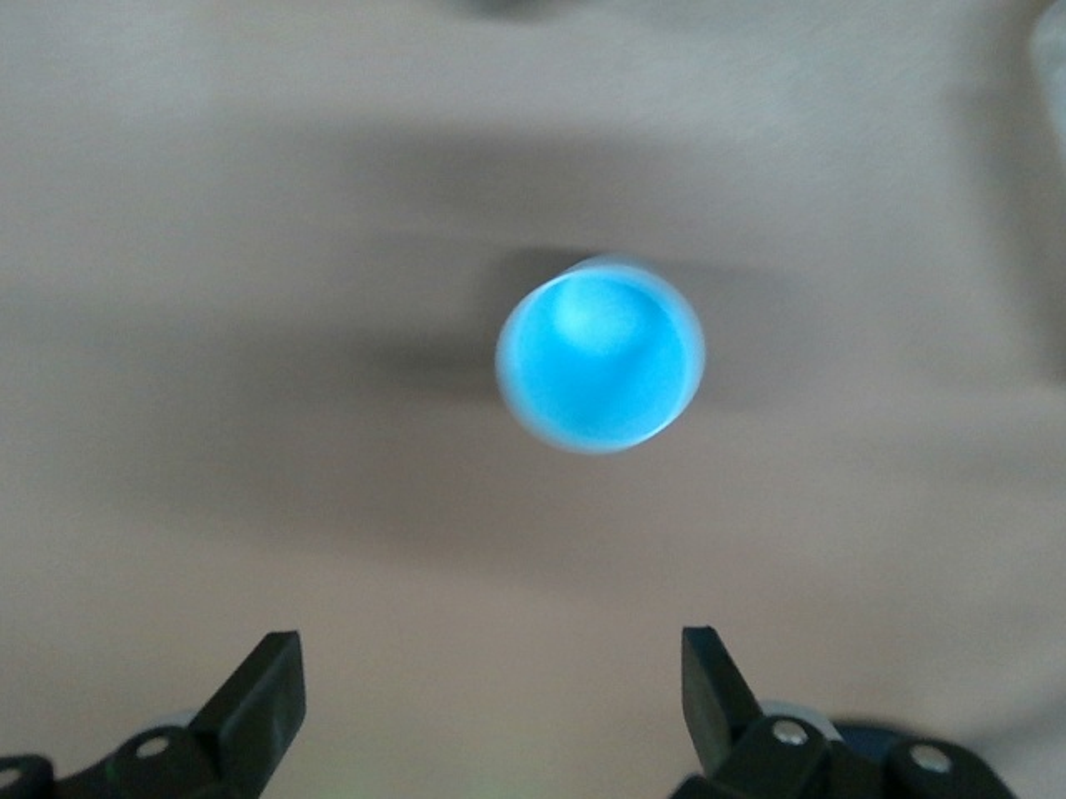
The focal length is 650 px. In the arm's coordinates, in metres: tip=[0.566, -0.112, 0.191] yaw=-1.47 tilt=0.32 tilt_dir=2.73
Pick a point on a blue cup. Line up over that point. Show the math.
Blue cup: pixel (602, 348)
Where the gripper would land: (557, 421)
Offset right in the picture ≈ 0.016 m
Offset up in the picture ≈ 0.016 m
Picture right, in the arm's axes = (cos(yaw), sin(yaw)) = (cos(-1.47), sin(-1.47)) = (0.101, -0.995)
Picture up, in the arm's axes = (-sin(yaw), cos(yaw)) = (0.995, 0.101)
Move = offset right × picture right + offset up × picture up = 0.016 × (0.101, -0.995) + 0.016 × (0.995, 0.101) = (0.018, -0.014) m
Goal = tip + move = (0.566, -0.112) + (0.018, -0.014) = (0.584, -0.126) m
Distance to move = √(0.018² + (-0.014)²) = 0.023 m
Already lined up (within 0.02 m)? 0.023 ≥ 0.02, so no
